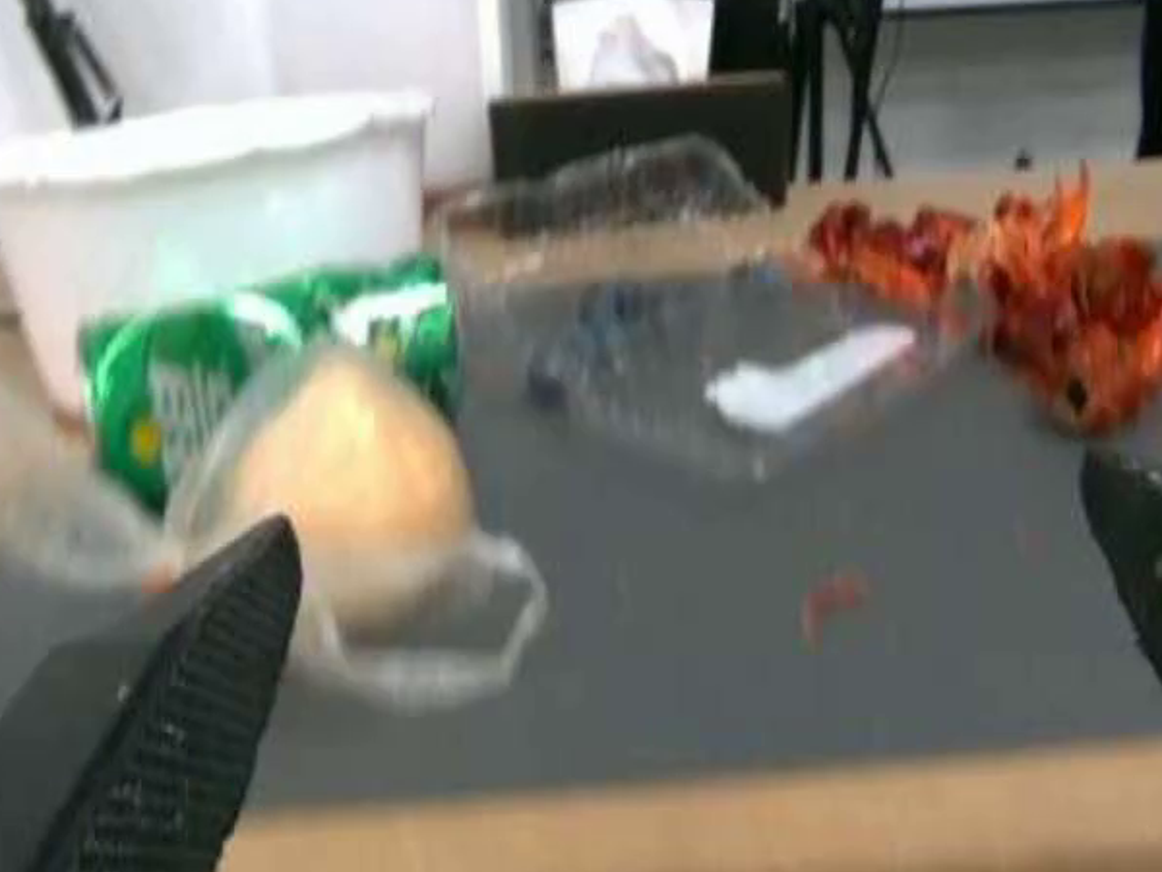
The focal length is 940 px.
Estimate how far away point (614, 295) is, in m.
0.471
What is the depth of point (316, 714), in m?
0.259
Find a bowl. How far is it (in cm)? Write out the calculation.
Location: (196, 202)
Edge pixels: (12, 289), (424, 121)
Apparent span = sqrt((424 - 12)^2 + (289 - 121)^2) = 445 px
Real span ≈ 19.8 cm
Depth = focal length * real span / apparent span = 940 * 19.8 / 445 = 41.8 cm
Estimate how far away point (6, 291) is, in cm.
65.6
